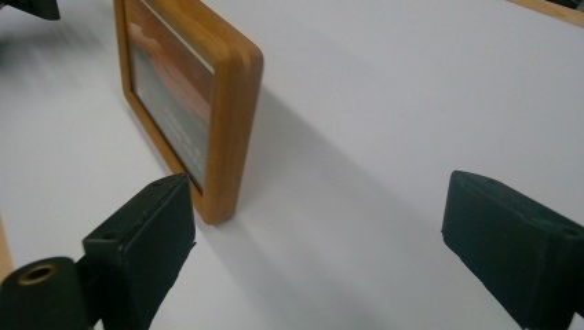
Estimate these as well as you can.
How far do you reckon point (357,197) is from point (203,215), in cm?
10.8 cm

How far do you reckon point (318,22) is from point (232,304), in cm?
29.8 cm

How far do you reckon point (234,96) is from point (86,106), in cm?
22.2 cm

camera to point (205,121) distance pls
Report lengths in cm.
16.9 cm

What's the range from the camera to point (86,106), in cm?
29.0 cm

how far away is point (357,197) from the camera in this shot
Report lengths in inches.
8.4 in

